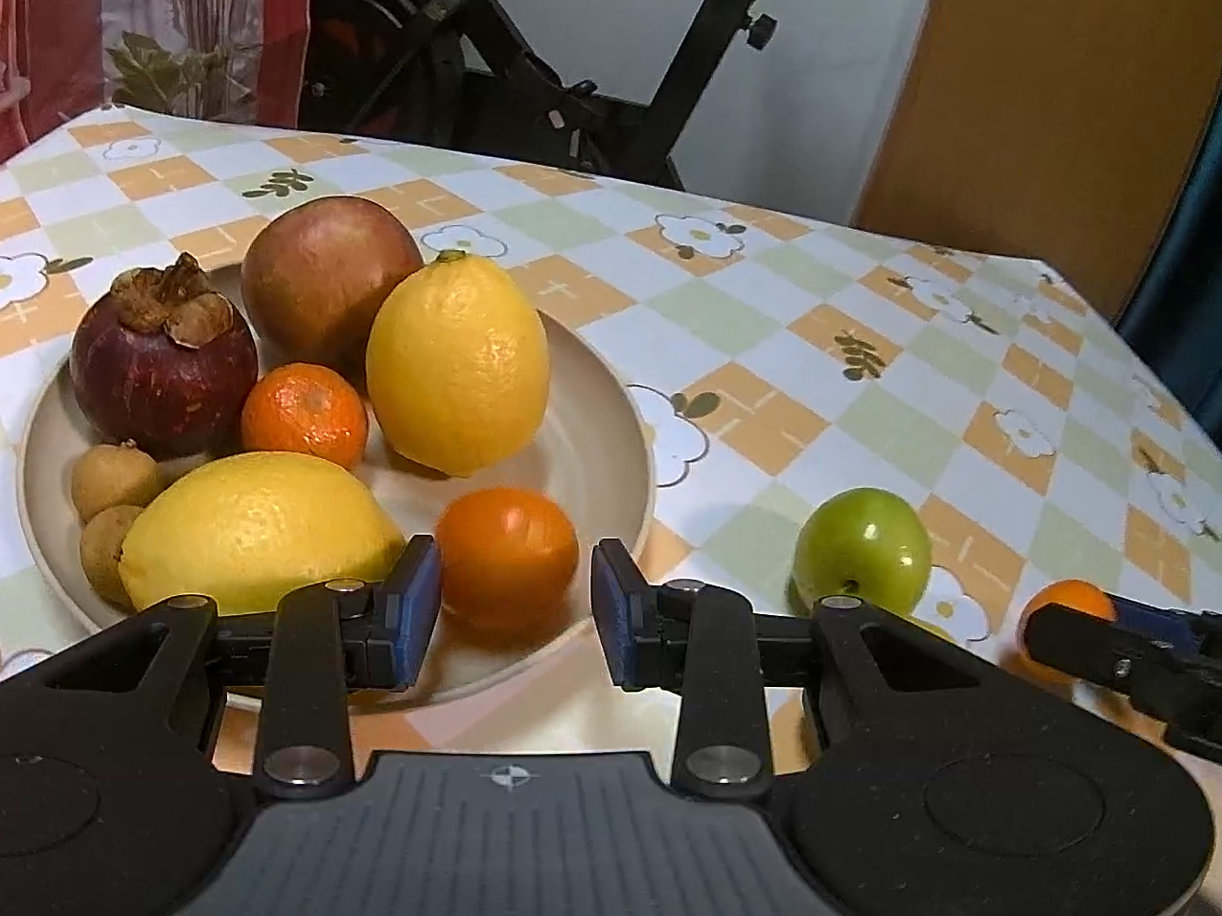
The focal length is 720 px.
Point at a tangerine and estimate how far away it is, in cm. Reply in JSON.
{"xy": [307, 413], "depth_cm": 19.7}
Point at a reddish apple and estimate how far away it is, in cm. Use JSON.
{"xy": [324, 274], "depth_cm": 22.5}
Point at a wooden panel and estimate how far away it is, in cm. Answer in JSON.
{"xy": [1084, 25], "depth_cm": 44.5}
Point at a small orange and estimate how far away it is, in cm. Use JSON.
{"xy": [506, 560], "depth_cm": 15.1}
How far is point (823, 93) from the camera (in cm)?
113.3
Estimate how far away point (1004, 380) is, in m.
0.363
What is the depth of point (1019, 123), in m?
0.528
